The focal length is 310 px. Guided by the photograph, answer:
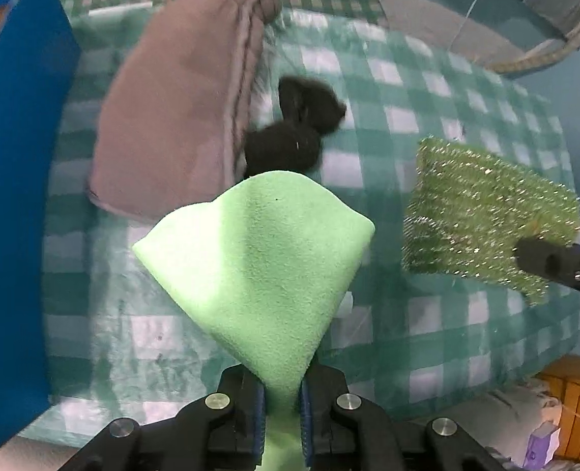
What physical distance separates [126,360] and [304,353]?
15.2cm

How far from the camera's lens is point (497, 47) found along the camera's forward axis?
2.907 feet

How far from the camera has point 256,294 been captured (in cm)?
9.7

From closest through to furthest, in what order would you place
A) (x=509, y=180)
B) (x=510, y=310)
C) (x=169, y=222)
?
(x=169, y=222) < (x=509, y=180) < (x=510, y=310)

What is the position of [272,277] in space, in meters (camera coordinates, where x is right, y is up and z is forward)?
(-0.005, -0.013, 0.099)

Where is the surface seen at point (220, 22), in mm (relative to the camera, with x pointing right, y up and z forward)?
(-46, 149, 175)

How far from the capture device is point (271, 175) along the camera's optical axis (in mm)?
110

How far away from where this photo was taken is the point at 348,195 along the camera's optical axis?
0.778 ft

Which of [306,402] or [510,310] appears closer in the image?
[306,402]

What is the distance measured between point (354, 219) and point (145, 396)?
181mm

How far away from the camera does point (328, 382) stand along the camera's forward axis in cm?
8.9

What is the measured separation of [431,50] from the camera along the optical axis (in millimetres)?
299

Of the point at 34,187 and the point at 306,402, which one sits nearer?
the point at 306,402

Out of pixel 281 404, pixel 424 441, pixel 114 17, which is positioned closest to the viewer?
pixel 424 441

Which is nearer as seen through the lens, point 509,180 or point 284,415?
point 284,415

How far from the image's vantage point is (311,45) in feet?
0.840

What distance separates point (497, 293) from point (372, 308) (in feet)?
0.503

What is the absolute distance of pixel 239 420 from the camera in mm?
73

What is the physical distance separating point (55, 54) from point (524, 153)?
1.670 ft

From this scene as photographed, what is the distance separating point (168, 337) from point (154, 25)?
21.7cm

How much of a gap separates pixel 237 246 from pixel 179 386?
0.462ft

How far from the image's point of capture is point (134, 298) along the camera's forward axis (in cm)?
18.8

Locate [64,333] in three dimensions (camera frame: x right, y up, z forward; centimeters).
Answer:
(-15.9, -6.7, 17.0)
